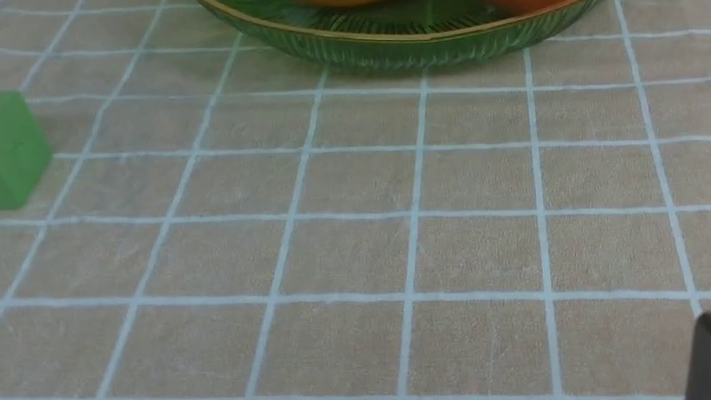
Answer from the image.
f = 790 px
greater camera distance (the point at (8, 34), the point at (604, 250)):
point at (8, 34)
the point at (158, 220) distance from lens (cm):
32
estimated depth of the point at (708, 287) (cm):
26
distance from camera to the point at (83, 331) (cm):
28
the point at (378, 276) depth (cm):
28
